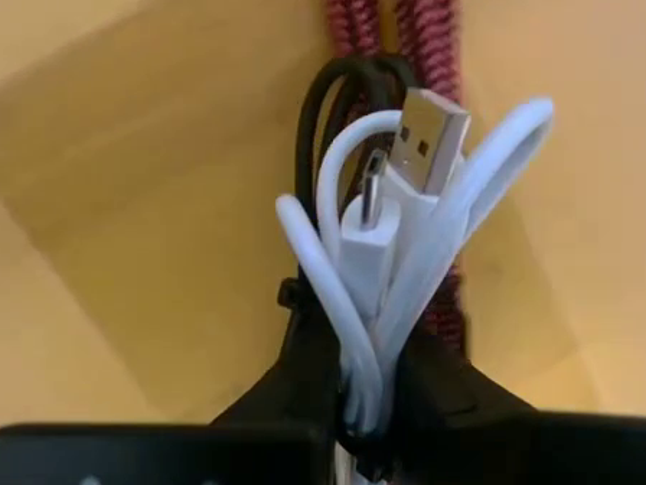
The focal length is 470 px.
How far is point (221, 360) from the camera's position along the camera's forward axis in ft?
0.387

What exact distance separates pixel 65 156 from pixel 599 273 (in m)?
0.141

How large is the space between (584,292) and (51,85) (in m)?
0.145

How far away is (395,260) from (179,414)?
75 millimetres

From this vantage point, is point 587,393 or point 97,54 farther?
point 587,393

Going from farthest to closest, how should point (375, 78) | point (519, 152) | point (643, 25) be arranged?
point (643, 25) → point (375, 78) → point (519, 152)

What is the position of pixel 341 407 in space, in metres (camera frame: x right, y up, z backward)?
(0.003, -0.029, -0.083)

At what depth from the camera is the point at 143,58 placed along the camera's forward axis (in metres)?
0.102

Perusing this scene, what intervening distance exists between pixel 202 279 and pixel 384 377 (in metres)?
0.053

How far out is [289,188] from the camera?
4.45 inches

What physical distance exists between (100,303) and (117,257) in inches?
0.48

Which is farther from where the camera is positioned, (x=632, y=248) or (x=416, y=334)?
(x=632, y=248)

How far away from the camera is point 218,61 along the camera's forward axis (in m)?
0.105

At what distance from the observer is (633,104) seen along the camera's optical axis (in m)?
0.125

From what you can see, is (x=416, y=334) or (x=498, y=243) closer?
(x=416, y=334)

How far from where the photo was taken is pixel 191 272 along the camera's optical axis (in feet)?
0.369

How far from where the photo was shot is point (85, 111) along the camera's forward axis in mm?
101

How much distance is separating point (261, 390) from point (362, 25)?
0.081 metres

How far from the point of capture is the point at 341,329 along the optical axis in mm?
78

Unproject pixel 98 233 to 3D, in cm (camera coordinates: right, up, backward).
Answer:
(-5.2, 0.2, -10.7)

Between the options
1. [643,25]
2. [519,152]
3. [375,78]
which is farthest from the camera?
[643,25]

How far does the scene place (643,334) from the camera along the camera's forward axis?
0.140 m

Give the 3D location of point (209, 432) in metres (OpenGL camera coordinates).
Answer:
(-0.009, -0.014, -0.034)
